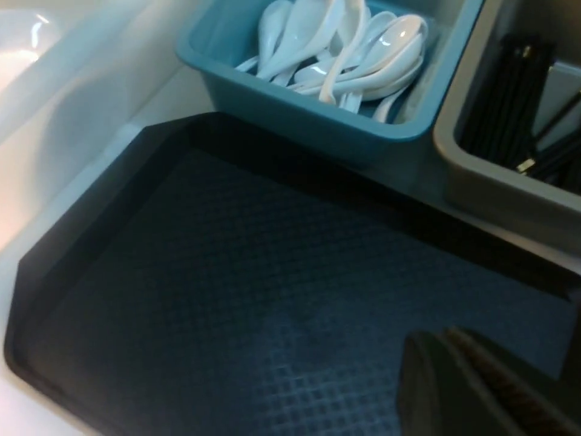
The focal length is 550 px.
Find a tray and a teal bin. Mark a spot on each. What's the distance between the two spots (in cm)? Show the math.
Tray: at (233, 280), depth ≈ 45.5 cm
Teal bin: at (341, 134), depth ≈ 46.7 cm
Gap across the image ≈ 15.4 cm
Depth gap = 46.7 − 45.5 = 1.2 cm
Distance = √(gap across the image² + depth gap²) = √(15.4² + 1.2²) = 15.4 cm
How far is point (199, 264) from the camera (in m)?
0.46
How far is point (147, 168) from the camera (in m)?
0.50
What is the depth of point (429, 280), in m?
0.46
